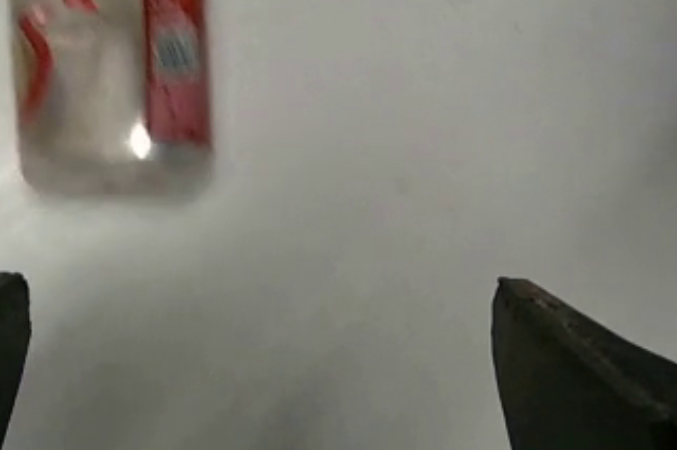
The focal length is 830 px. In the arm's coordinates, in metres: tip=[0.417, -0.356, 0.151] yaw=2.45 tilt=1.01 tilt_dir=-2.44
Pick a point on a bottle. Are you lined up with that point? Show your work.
Bottle: at (108, 5)
Going straight down, the gripper lands at: (168, 291)
Offset right in the picture ≈ -0.024 m
Offset up in the picture ≈ 0.082 m
Picture right, in the arm's axes = (cos(yaw), sin(yaw)) = (cos(2.45), sin(2.45)) = (-0.770, 0.638)
Picture up, in the arm's axes = (-sin(yaw), cos(yaw)) = (-0.638, -0.770)
Move = offset right · picture right + offset up · picture up = -0.024 · (-0.770, 0.638) + 0.082 · (-0.638, -0.770) = (-0.034, -0.078) m
Goal = tip + move = (0.417, -0.356) + (-0.034, -0.078) = (0.383, -0.434) m
Distance to move = √((-0.034)² + (-0.078)²) = 0.085 m
Lined up (within 0.02 m)? 0.085 ≥ 0.02, so no
